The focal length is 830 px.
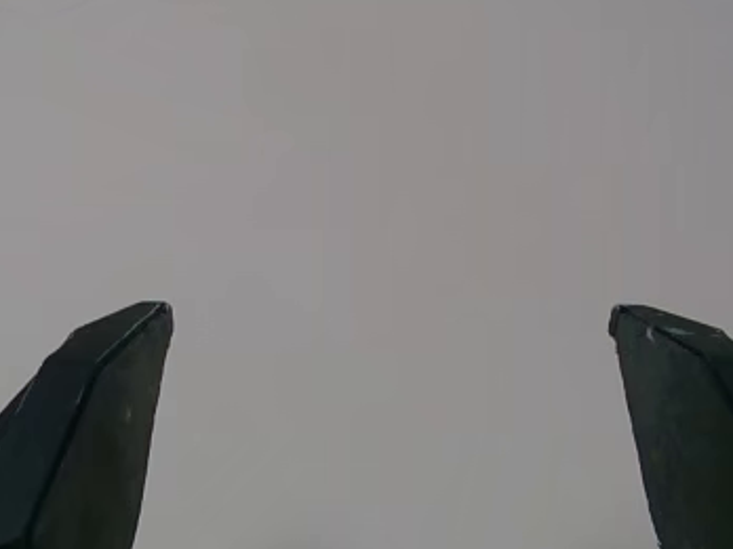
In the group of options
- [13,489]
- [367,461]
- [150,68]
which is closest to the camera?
[13,489]

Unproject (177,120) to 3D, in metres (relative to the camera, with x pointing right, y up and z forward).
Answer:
(-0.070, 0.057, 0.304)

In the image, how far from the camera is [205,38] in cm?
34.7

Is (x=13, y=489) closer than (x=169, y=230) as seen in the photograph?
Yes

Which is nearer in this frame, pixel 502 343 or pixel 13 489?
pixel 13 489

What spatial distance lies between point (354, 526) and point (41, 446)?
12.6 cm

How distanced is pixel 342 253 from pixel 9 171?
0.391 ft

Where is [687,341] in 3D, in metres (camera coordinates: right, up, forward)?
(0.040, -0.008, 0.108)

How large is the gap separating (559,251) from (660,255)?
0.035m

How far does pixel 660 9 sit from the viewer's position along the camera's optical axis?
418 millimetres

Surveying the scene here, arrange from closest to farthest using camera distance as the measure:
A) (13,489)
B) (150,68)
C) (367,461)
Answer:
(13,489) < (367,461) < (150,68)

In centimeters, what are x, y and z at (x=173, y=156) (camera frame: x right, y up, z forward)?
(-6.8, 4.1, 28.8)

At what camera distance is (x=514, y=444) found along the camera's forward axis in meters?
0.221

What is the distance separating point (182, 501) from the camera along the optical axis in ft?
0.649

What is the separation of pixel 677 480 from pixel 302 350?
0.141m

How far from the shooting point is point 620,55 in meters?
0.379

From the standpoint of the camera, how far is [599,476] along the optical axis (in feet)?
0.714

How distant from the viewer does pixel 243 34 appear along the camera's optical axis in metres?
0.351

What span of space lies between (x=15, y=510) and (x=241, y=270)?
0.178m

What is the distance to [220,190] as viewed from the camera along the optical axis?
0.277m

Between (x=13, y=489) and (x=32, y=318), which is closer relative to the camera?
(x=13, y=489)

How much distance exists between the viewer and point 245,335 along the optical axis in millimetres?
236
